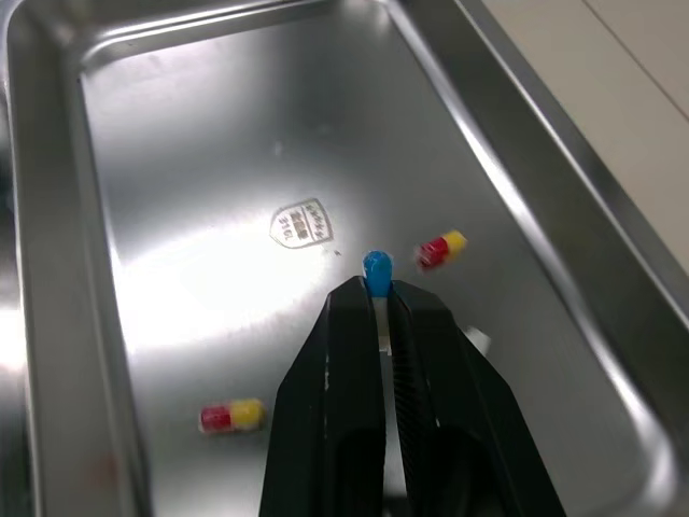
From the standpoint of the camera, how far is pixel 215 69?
0.206 meters

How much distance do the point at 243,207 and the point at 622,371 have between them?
0.157 m

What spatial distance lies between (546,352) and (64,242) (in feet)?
0.598

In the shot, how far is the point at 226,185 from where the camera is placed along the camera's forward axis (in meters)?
0.178

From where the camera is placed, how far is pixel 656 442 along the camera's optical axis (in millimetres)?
134

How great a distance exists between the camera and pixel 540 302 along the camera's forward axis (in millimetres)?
164

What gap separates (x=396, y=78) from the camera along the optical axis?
0.690 feet

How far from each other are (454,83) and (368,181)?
6.6 centimetres

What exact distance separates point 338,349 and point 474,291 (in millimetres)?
109

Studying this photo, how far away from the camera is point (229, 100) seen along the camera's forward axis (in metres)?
0.198

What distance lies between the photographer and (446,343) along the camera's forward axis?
0.234 ft

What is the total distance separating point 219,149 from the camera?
0.611 ft

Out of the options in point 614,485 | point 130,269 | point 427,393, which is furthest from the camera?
point 130,269

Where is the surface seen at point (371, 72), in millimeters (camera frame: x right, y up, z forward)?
(15, 94, 211)

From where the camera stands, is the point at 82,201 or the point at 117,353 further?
the point at 82,201

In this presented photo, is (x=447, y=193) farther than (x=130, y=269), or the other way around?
(x=447, y=193)

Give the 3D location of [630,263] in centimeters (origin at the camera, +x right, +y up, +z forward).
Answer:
(10.1, -0.2, 14.4)

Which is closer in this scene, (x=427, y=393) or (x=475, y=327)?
(x=427, y=393)

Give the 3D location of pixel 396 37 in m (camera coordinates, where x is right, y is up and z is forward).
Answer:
(0.029, 0.117, 0.221)

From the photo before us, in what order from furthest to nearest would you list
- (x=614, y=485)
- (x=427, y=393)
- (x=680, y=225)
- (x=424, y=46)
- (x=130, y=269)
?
(x=424, y=46) > (x=680, y=225) > (x=130, y=269) > (x=614, y=485) > (x=427, y=393)

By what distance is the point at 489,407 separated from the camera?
63 millimetres

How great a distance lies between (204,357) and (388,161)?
0.113 m

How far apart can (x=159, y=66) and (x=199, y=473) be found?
0.184m
